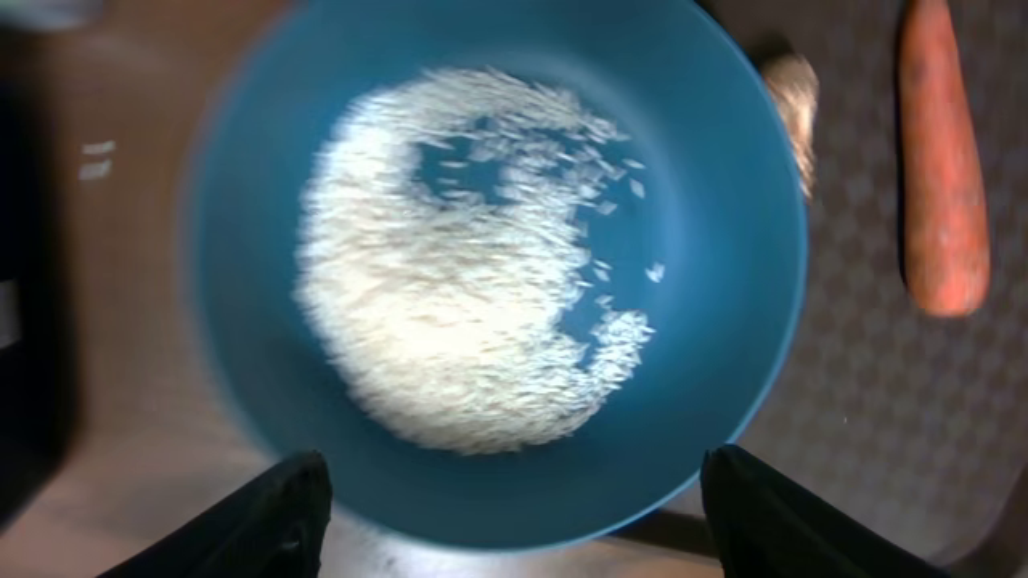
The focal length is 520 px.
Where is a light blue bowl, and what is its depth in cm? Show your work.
Location: (640, 53)
Edge pixels: (193, 274), (803, 274)
Apparent span = 803 - 193 = 610 px
True span ≈ 19.9 cm
Depth = focal length × true span / apparent span = 520 × 19.9 / 610 = 17.0 cm
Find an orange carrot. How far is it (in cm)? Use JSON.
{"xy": [948, 222], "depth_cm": 21.1}
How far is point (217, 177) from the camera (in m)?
0.157
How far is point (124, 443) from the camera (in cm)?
21.4
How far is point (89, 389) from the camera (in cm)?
20.8
